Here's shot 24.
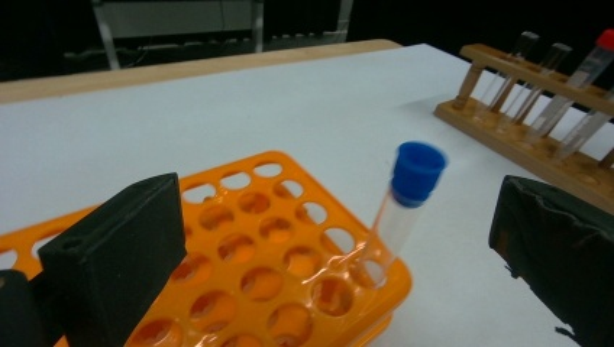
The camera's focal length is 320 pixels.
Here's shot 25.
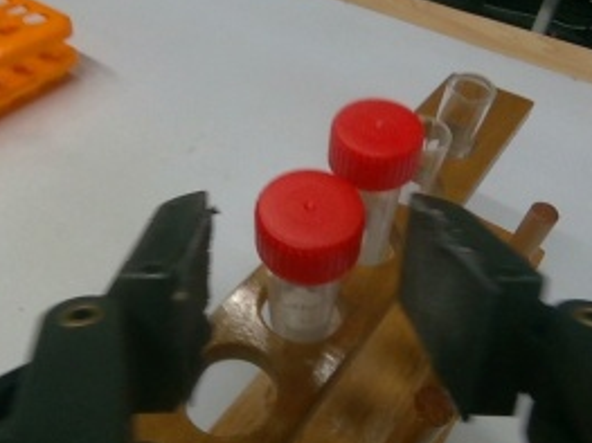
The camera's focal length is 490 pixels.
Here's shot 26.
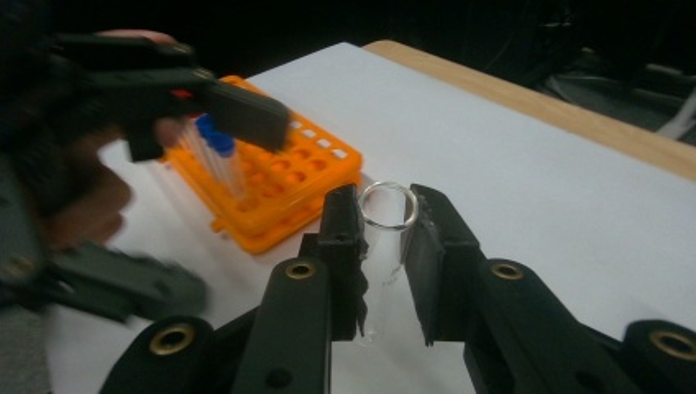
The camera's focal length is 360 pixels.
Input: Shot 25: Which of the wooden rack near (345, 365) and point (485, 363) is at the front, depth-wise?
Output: Point (485, 363) is closer.
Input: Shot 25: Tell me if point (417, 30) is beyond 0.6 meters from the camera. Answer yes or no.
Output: No
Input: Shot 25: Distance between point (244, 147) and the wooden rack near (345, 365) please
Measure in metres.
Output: My estimate is 0.204 meters.
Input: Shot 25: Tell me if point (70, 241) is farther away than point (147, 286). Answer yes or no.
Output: Yes
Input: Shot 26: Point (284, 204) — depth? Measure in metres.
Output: Maybe 0.274 meters.
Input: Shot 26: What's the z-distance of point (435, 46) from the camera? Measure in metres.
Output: Approximately 1.550 meters.
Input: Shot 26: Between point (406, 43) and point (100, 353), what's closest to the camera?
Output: Point (100, 353).
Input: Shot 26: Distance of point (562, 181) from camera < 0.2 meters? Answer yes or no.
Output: No
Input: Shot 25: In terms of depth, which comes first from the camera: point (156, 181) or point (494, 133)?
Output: Closer: point (494, 133)
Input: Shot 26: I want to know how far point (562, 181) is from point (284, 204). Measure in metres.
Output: roughly 0.261 meters
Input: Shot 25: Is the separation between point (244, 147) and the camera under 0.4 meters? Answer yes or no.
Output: Yes
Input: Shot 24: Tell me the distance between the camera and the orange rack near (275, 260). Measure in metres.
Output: I'd say 0.149 meters.
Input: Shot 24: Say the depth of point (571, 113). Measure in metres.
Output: The depth is 0.442 meters.
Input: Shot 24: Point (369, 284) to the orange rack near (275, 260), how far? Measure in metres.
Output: Best guess: 0.045 meters.
